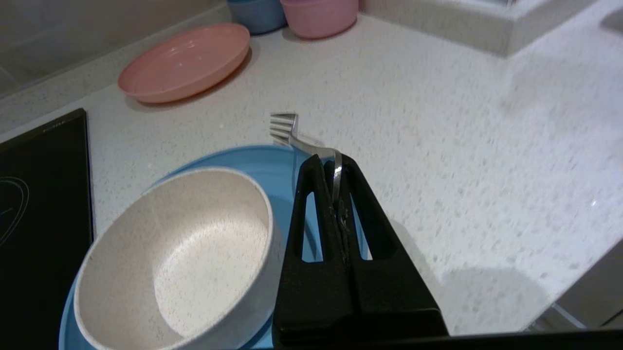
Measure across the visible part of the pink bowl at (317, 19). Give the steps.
Actual span ≈ 10.0 cm
Edge pixels: (287, 19), (356, 19)
Apparent span = 356 - 287 = 69 px
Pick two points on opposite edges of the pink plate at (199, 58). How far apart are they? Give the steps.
Actual span ≈ 19.2 cm
Edge pixels: (122, 91), (249, 38)
Apparent span = √((249 - 122)² + (91 - 38)²) = 138 px
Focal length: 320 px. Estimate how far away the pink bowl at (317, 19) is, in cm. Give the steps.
Depth = focal length × actual span / apparent span = 320 × 10.0 / 69 = 46.4 cm
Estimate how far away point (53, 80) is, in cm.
49.1
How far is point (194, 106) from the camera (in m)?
0.401
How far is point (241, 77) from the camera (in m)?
0.428
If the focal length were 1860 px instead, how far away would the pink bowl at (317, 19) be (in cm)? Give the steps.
Depth = focal length × actual span / apparent span = 1860 × 10.0 / 69 = 269.6 cm
